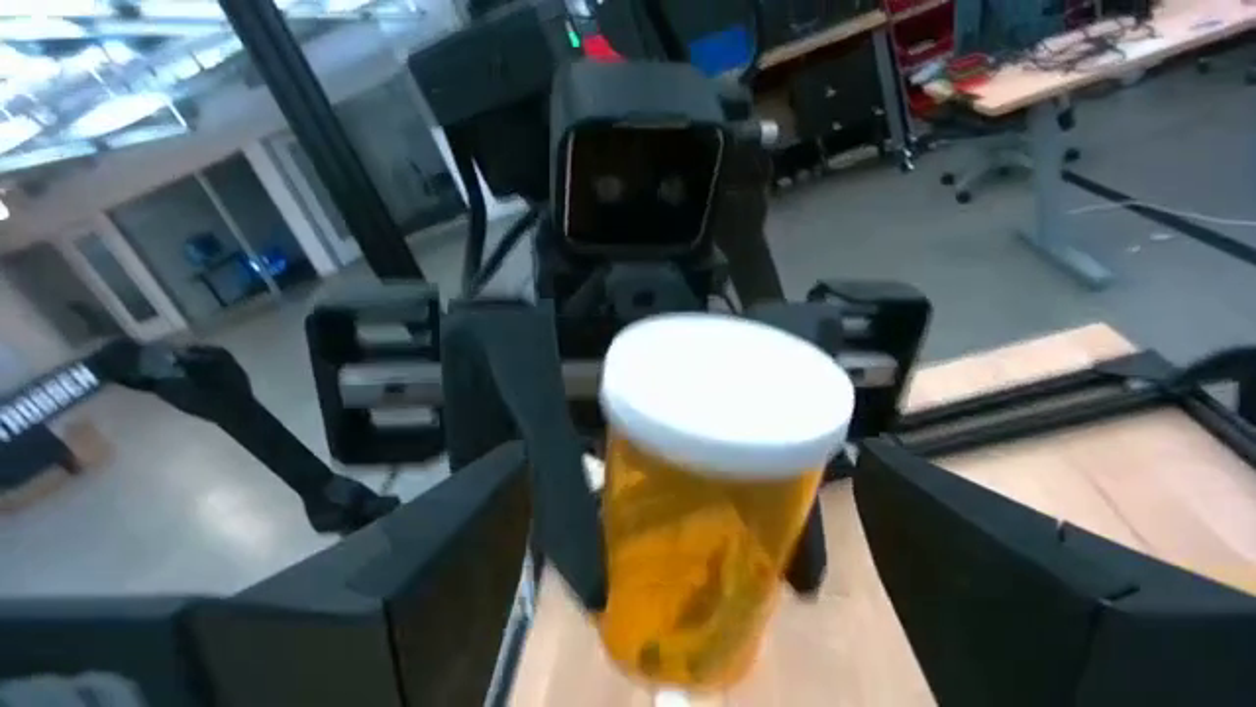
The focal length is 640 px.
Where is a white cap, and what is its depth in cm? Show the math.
Position in the image: (727, 393)
Endpoints: (604, 375), (850, 416)
Apparent size = sqrt((850 - 604)**2 + (416 - 375)**2) = 249 px
Physical size ~ 3.3 cm
Distance from the camera = focal length * physical size / apparent size = 640 * 3.3 / 249 = 8.5 cm
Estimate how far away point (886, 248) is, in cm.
330.9
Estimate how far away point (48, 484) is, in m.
4.549
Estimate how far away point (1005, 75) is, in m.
2.329
